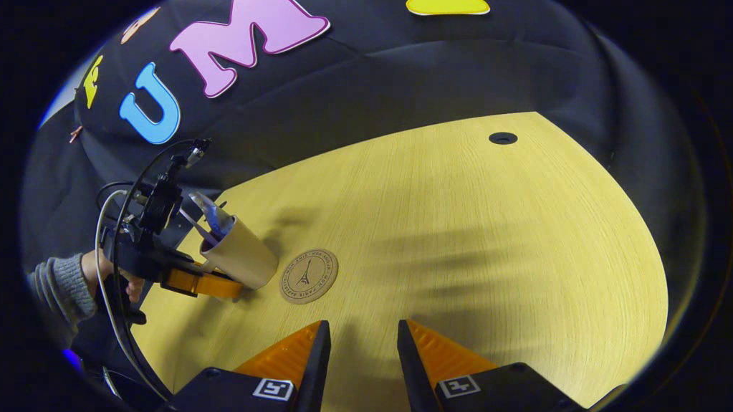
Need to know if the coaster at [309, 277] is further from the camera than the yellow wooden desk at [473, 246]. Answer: Yes.
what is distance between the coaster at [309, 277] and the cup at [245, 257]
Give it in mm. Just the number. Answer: 98
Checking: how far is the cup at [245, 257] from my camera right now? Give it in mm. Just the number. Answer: 276
